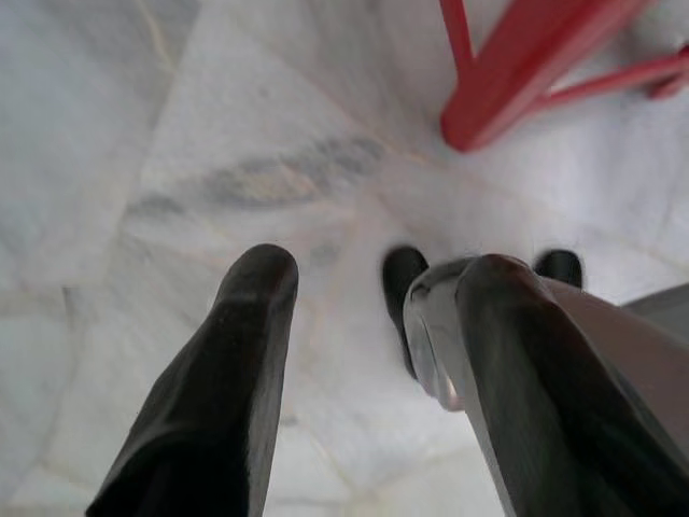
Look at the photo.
<question>Need the camera-distance difference: the spot at pixel column 50, row 464 minus the spot at pixel column 507, row 266. Roughly is fine.</question>
<answer>It's 58cm deeper.</answer>
<question>The spot at pixel column 650, row 127 and the spot at pixel column 535, row 68: which is further from the camera?</question>
<answer>That would be the spot at pixel column 650, row 127.</answer>
<question>How far from the camera would you say the spot at pixel column 648, row 228 is? Roughly is fine.</question>
<answer>I'd say 64cm.</answer>
<question>Checking: how far is the spot at pixel column 130, row 274 from my camera right now? Roughly is fine.</question>
<answer>Around 65cm.</answer>
